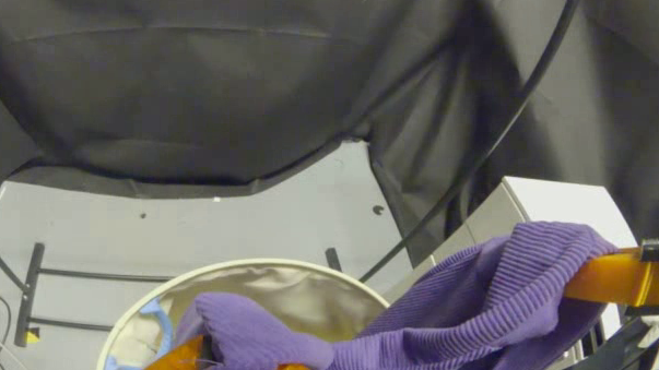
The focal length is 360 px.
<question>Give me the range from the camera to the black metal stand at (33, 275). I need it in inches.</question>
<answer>The black metal stand at (33, 275) sits about 27.0 inches away.</answer>
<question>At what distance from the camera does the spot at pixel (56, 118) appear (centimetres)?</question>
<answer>The depth is 77.1 centimetres.</answer>
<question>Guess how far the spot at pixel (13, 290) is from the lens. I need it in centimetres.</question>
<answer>Depth: 62.5 centimetres.</answer>
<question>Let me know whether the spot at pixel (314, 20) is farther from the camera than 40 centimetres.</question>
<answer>yes</answer>
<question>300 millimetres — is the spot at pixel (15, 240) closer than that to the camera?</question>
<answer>no</answer>
